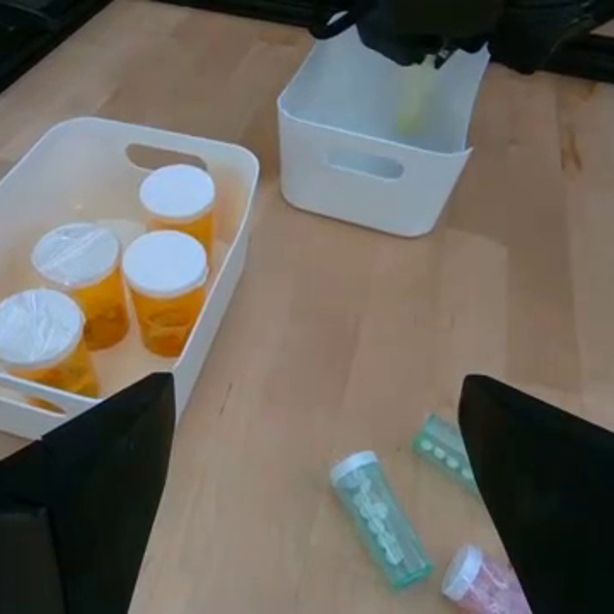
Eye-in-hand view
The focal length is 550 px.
[request] closer to the fingertips — the bottle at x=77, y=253 or the white bin at x=74, y=179?
[reply] The bottle
[request] If we want the gripper closer to the white cap at x=164, y=263, do we nudge it right or left?
[reply] Left
